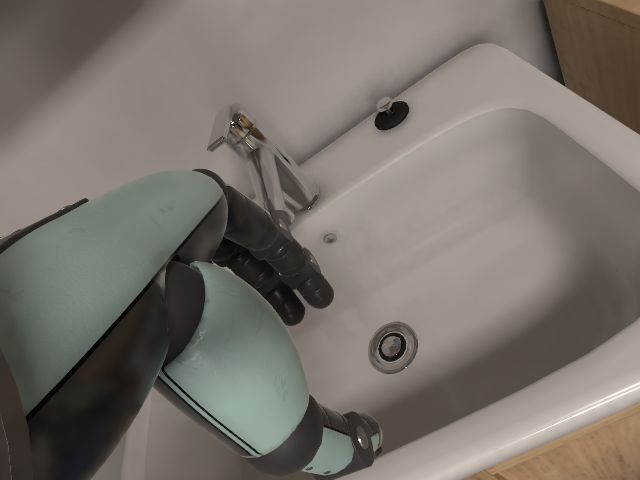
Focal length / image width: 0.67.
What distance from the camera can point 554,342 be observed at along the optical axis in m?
0.426

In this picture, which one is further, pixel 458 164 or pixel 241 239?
pixel 458 164

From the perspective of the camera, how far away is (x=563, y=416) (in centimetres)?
27.2

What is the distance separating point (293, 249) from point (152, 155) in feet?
1.541

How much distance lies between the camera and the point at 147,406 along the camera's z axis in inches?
20.21

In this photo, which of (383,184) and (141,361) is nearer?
(141,361)

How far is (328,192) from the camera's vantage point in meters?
0.546

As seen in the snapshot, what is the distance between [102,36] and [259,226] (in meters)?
0.447

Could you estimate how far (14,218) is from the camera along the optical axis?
1.990 ft

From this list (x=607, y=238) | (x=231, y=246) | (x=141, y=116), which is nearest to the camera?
(x=231, y=246)

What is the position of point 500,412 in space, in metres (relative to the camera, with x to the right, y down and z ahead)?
(0.122, 0.117, 0.293)

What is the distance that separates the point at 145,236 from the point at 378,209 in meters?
0.479

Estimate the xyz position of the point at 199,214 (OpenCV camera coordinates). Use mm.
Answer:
(-30, -6, 108)

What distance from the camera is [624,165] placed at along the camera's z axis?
0.343 metres

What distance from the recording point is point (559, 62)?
59.5cm

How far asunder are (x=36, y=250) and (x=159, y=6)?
494 mm

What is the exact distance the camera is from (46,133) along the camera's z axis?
1.768 ft

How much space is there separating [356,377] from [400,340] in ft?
0.235

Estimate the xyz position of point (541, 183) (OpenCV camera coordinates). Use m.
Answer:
(0.247, -0.063, 0.485)

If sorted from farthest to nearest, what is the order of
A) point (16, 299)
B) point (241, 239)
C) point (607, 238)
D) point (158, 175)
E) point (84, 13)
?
1. point (84, 13)
2. point (607, 238)
3. point (241, 239)
4. point (158, 175)
5. point (16, 299)

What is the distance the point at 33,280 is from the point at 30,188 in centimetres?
62.8

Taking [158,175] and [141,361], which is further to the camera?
[158,175]

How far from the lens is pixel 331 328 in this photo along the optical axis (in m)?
0.600
